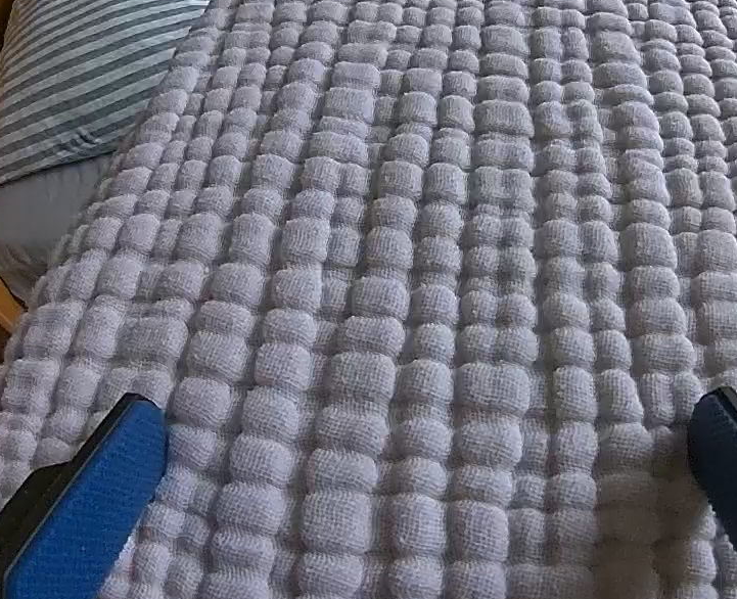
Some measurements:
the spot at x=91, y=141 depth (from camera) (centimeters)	64.5
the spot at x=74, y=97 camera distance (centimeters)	63.7
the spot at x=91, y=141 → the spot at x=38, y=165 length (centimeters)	7.2
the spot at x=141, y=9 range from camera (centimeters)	65.9
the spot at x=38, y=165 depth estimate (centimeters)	64.1
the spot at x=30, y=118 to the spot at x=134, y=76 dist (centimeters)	13.8
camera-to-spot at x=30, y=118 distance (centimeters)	63.5
